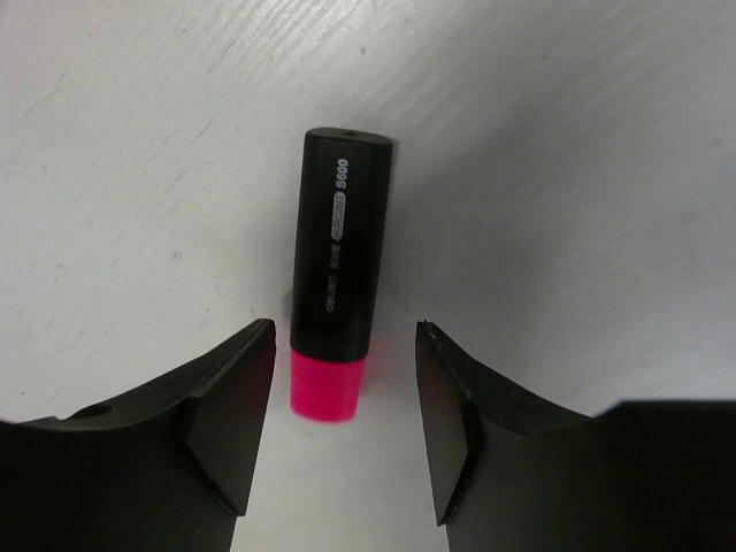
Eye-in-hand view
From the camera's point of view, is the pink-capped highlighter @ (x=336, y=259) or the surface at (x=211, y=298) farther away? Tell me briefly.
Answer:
That's the surface at (x=211, y=298).
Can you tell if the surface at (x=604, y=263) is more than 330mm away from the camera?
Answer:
No.
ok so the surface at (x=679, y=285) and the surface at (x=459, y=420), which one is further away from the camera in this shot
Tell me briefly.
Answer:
The surface at (x=679, y=285), it's more distant.
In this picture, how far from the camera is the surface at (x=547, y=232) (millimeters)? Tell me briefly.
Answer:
Approximately 133mm.
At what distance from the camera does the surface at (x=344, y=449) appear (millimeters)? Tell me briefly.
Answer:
The surface at (x=344, y=449) sits about 202mm away.
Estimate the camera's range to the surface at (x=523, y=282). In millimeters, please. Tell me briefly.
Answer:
Depth: 143mm.
